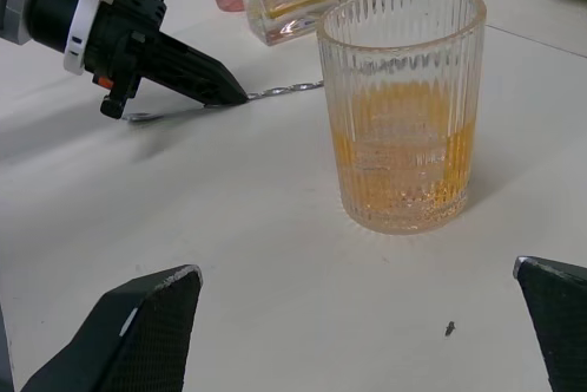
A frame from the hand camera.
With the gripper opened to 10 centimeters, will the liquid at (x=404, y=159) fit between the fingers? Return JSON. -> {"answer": true}
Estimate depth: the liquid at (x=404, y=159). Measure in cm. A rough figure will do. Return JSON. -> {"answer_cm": 20}
